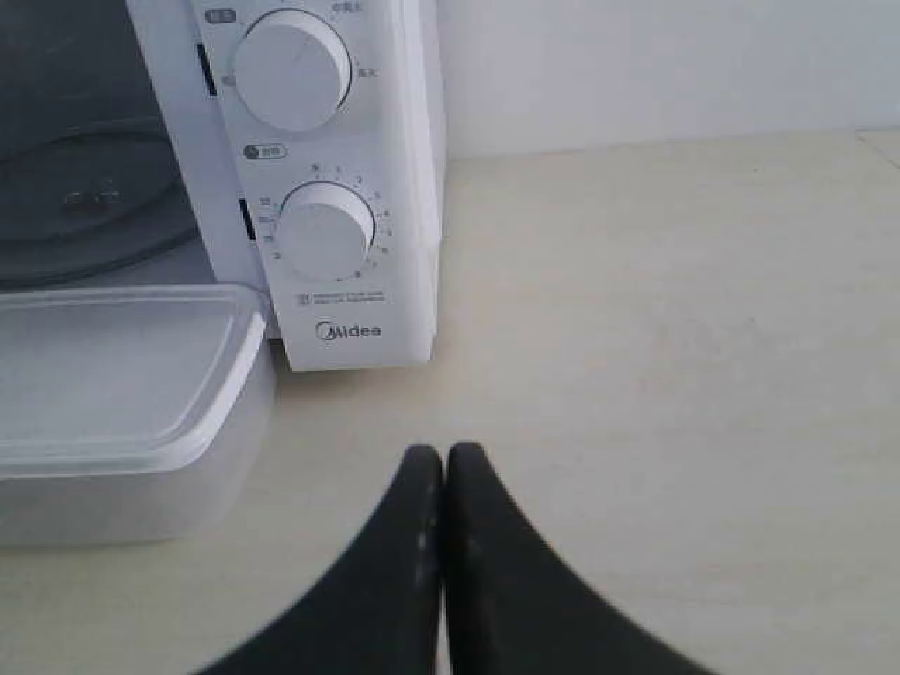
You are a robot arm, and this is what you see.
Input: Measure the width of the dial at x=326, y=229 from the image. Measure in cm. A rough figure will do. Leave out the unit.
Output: 4
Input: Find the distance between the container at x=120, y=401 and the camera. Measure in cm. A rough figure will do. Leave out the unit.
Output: 31
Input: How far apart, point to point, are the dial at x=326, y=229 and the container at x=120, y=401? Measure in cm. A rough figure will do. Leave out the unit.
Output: 12
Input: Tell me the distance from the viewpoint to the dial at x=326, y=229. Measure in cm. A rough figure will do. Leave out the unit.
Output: 33
